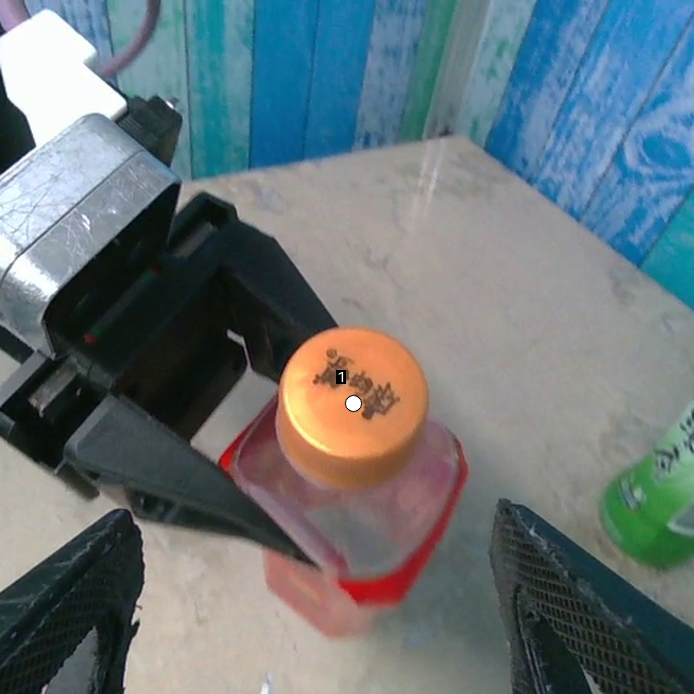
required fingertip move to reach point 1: right 7mm / up 14mm / forward 20mm
